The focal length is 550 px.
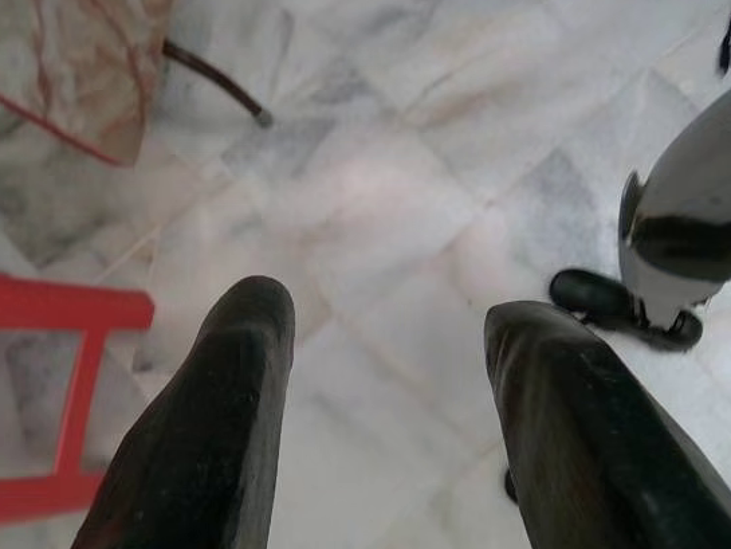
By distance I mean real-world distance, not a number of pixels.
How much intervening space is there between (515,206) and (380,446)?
397 mm

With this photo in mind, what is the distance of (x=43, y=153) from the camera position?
968mm

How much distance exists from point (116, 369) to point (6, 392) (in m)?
0.209

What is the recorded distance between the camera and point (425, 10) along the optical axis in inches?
35.02

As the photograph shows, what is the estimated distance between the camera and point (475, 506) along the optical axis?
2.403 ft

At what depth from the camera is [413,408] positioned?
2.533ft

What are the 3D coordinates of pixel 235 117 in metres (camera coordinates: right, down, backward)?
(-0.220, -0.264, -0.916)

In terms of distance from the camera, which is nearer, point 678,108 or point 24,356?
point 678,108

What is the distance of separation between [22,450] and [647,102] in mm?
1115

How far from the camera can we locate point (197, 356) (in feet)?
0.231

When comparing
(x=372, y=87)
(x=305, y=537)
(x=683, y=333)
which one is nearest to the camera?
(x=683, y=333)

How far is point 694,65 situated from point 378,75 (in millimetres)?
460

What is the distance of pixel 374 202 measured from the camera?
2.764ft

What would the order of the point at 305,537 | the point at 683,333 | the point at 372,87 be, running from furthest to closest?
1. the point at 372,87
2. the point at 305,537
3. the point at 683,333

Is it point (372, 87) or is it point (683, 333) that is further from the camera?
point (372, 87)

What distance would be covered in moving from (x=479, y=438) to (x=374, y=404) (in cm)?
15.2

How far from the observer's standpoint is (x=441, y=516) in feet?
2.420

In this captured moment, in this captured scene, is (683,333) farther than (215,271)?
No

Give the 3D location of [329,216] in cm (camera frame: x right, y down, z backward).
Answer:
(-5.7, -8.9, -85.2)

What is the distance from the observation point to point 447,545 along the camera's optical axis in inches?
28.70

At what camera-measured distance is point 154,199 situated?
3.000 ft

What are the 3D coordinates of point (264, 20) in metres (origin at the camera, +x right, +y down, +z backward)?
(-0.174, -0.436, -0.938)

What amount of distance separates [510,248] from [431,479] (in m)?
0.343
